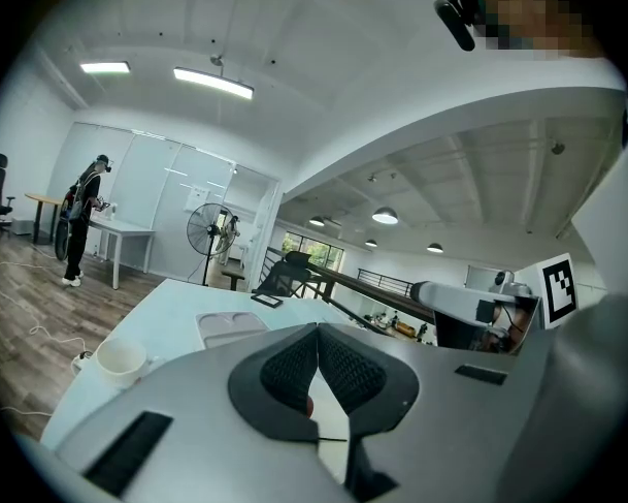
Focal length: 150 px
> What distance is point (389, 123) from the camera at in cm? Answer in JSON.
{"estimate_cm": 108}
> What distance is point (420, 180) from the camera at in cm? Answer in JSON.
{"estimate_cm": 344}
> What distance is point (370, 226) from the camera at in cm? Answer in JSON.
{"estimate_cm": 657}
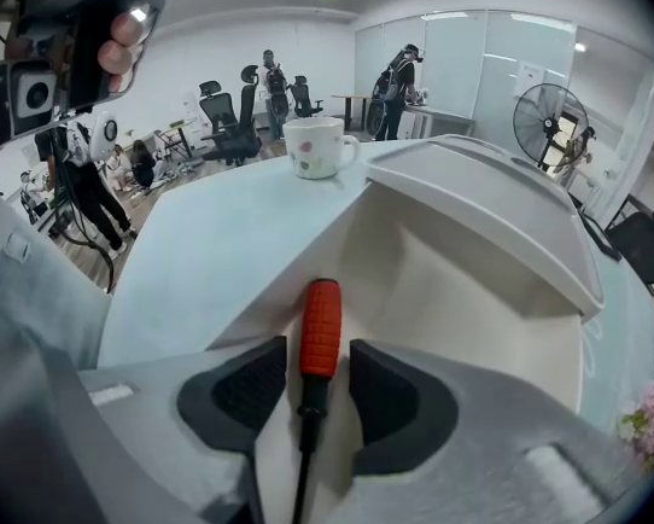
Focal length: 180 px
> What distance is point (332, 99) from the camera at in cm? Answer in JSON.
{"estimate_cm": 374}
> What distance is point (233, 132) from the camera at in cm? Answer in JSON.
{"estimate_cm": 167}
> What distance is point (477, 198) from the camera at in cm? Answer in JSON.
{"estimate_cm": 11}
